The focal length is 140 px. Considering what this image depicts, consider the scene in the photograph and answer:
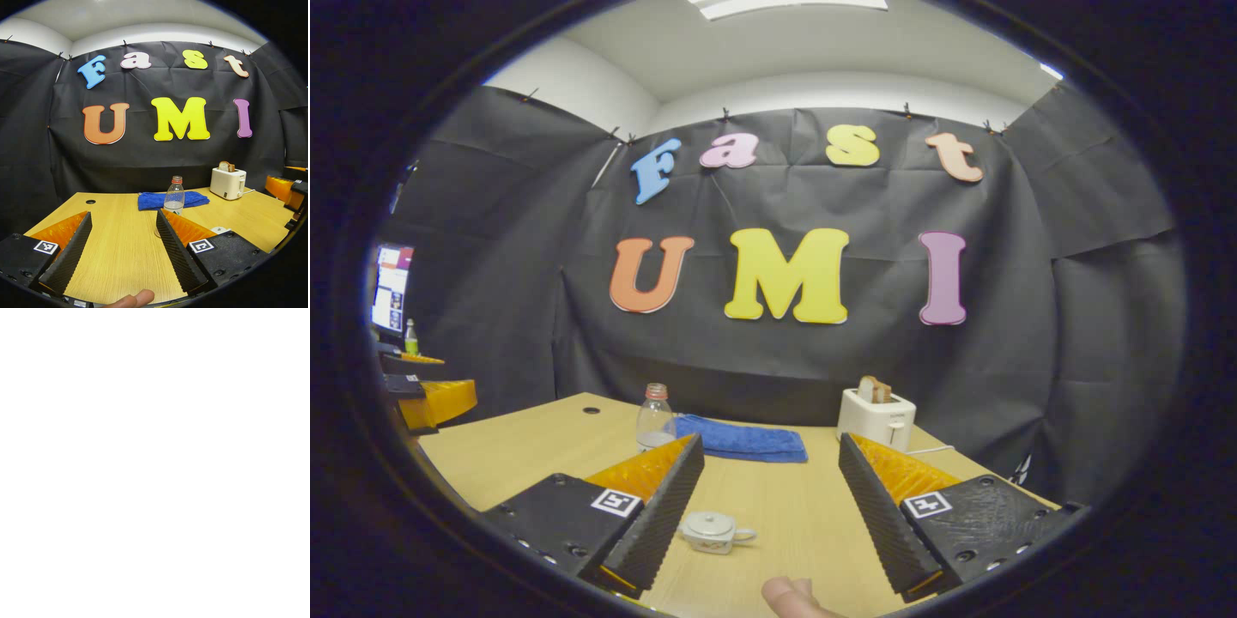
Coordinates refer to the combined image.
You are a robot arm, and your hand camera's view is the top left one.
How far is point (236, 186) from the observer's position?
0.554 metres

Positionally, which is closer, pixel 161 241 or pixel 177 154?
pixel 161 241

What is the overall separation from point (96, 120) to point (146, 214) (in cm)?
63.2

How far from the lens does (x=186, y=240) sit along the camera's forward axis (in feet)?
0.292

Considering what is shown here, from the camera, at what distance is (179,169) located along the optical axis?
75.2 centimetres

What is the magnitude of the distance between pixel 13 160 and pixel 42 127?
0.981ft

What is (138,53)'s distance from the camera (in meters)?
0.753

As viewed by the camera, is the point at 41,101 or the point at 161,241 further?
the point at 41,101

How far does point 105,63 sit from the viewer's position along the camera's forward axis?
2.454 ft

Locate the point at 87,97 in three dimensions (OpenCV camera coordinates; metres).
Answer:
(-0.416, -0.428, 0.733)

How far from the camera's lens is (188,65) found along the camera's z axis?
2.479 ft

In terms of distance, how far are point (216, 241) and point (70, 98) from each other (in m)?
0.998

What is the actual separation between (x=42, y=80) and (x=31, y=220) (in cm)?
106.0

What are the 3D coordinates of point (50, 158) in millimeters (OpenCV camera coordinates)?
(-632, 28, 656)

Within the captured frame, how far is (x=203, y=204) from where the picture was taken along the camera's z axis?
0.567 metres

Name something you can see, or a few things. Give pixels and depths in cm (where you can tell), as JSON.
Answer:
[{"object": "clear water bottle", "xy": [174, 199]}, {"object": "folded blue towel", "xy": [195, 199], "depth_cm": 57.9}, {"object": "white toaster", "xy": [228, 183], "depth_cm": 58.8}]

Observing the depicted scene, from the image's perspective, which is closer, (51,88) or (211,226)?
(211,226)

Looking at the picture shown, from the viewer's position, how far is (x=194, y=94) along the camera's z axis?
0.760 meters
